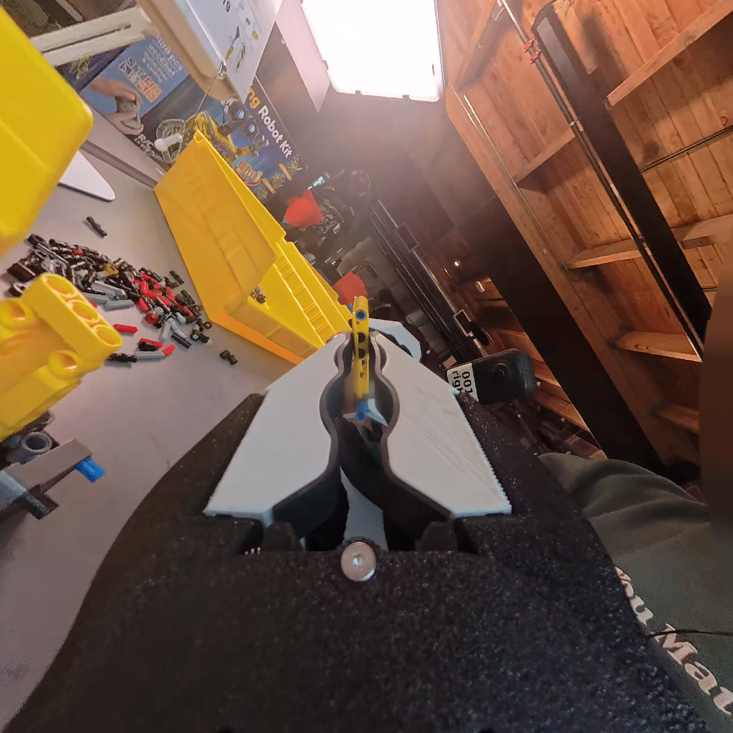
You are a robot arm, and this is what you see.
> What distance is the spot at pixel (678, 205) from the camera at? [centimeters]
257 cm
> Not the pixel distance, the real one: how far is the spot at pixel (732, 114) from the spot at pixel (206, 695)? [centimeters]
348 cm
> Report the depth value at the spot at pixel (415, 477). [centimeters]
7 cm
